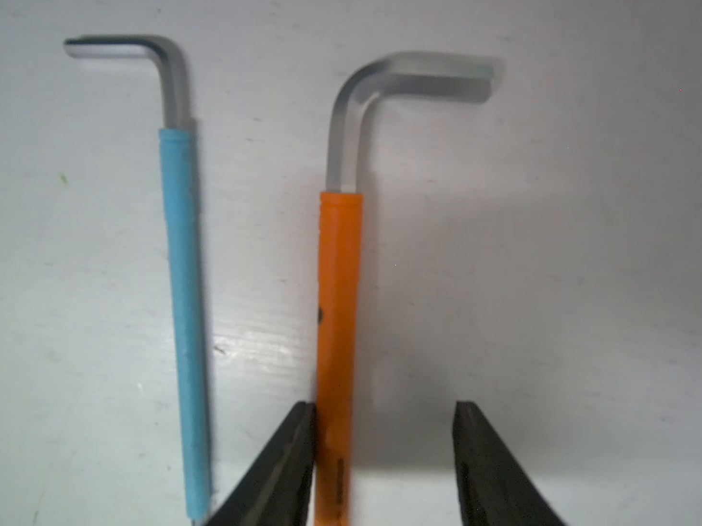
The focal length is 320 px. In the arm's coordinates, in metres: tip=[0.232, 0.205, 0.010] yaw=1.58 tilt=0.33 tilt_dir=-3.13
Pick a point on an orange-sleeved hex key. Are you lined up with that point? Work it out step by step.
Orange-sleeved hex key: at (445, 76)
Going straight down, the gripper lands at: (380, 405)
Error right in the picture ≈ 0.018 m
Error up in the picture ≈ 0.091 m
Picture right, in the arm's axes = (cos(yaw), sin(yaw)) = (cos(1.58), sin(1.58)) = (-0.009, 1.000)
Picture up, in the arm's axes = (-sin(yaw), cos(yaw)) = (-1.000, -0.009)
Move = error right · picture right + error up · picture up = 0.018 · (-0.009, 1.000) + 0.091 · (-1.000, -0.009) = (-0.091, 0.017) m
Goal = tip + move = (0.232, 0.205) + (-0.091, 0.017) = (0.141, 0.222) m
Distance to move = √((-0.091)² + 0.017²) = 0.093 m
Lined up (within 0.02 m)? 0.093 ≥ 0.02, so no
